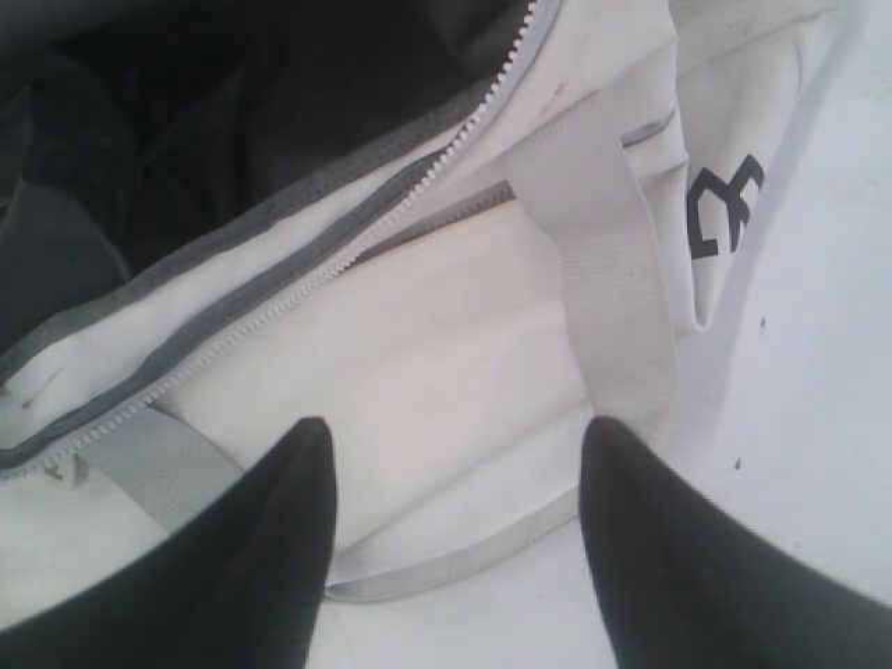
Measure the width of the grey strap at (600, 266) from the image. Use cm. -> I'd put it at 3.9 cm.
